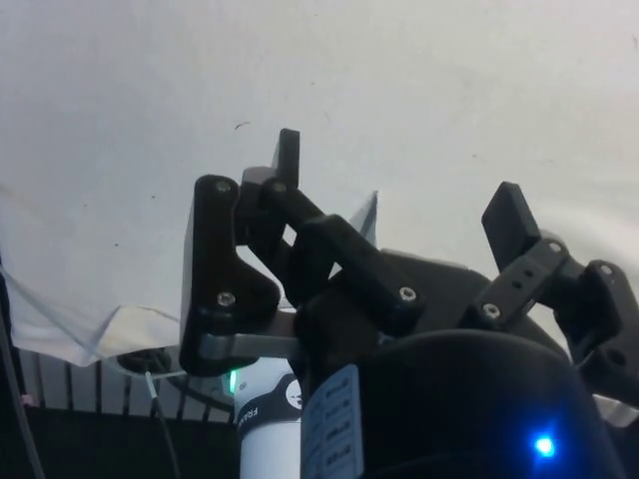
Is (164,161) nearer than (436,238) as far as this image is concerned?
Yes

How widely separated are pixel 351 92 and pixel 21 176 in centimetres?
32.8

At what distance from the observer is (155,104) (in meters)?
0.538

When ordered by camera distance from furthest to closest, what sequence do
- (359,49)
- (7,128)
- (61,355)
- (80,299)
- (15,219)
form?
(61,355) > (80,299) > (15,219) > (7,128) > (359,49)

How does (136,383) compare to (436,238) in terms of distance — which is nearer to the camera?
(436,238)

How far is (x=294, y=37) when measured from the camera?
1.624ft

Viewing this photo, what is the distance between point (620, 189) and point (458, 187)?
16.6 centimetres

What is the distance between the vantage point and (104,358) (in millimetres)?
796

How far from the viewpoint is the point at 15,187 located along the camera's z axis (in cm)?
60.0

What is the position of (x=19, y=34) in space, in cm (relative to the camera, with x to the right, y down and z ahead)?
(-24.0, -17.2, 48.7)

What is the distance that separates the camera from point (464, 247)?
0.682 metres

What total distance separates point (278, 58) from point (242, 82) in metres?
0.039

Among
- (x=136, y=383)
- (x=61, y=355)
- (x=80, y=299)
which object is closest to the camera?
(x=80, y=299)

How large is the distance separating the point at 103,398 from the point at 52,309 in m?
0.219

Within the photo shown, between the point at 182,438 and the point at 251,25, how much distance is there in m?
0.681

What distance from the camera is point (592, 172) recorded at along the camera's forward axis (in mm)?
608

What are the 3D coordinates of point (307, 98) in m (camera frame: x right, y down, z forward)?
(-0.013, -0.134, 0.537)

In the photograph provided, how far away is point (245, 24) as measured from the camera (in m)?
0.486

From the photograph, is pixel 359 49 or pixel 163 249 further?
pixel 163 249

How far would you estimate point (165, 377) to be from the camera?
0.840m

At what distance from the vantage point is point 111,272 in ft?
2.282

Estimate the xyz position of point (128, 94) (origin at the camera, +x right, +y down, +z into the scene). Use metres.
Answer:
(-0.167, -0.135, 0.529)

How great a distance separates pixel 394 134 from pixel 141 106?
0.230 meters
